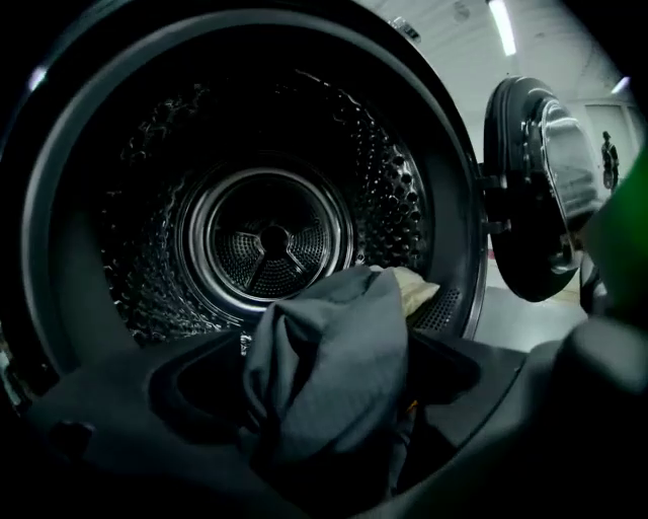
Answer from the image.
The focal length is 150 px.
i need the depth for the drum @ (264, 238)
47.3 cm
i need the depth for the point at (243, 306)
43.6 cm
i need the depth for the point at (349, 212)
54.8 cm
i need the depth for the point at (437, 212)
22.4 cm
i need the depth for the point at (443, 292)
20.7 cm
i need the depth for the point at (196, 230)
36.0 cm
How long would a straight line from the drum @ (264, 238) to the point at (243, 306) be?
22.7 cm
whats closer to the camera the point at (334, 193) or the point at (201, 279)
the point at (201, 279)
